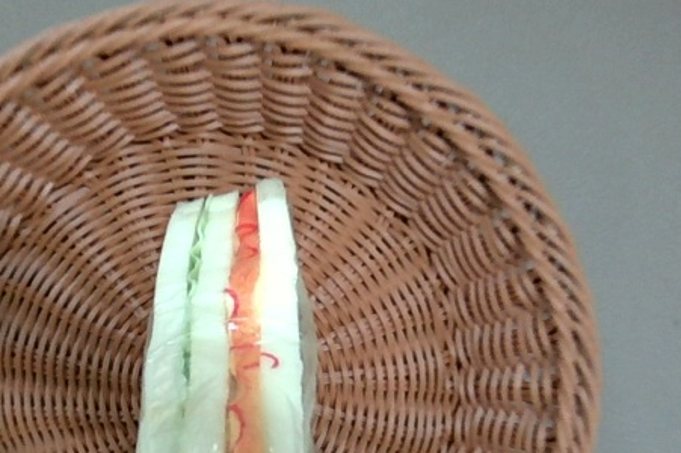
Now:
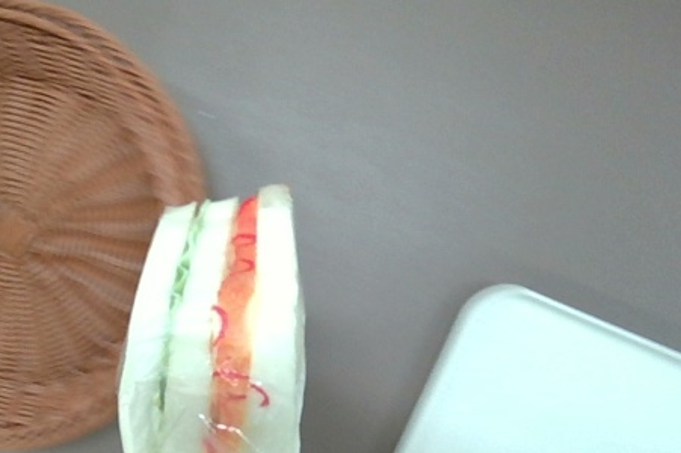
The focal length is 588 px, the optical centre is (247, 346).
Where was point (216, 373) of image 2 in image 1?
moved
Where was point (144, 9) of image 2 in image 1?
[512, 107]
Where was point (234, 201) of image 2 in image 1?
moved
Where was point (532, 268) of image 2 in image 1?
out of view
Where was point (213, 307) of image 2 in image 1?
moved
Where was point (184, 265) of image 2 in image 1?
moved
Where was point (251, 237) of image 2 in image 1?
moved
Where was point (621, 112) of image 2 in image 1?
out of view
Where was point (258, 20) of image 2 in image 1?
[672, 180]
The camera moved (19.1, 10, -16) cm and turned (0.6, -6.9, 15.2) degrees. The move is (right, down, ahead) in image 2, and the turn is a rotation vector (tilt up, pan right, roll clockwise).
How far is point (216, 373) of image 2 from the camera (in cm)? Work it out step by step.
In image 1: it moved, so can't triangulate
Estimated depth ~ 14.4 cm
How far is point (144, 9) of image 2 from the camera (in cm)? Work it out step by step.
In image 1: (512, 107)
Lens distortion: small
Corrected for the turn = (512, 107) rotated by (-0.6, 6.9, -15.2) degrees = (523, 27)
Parallax in x = 523 - 144 = 379 px
Pixels from centre = 523 - 247 = 276 px
Depth = (focal length * move right - pixels from centre * move ahead) / parallax = (588 * 19.1 - 276 * (-16)) / 379 = (11230.8 - (-4416)) / 379 = 15646.8 / 379 = 41.3 cm
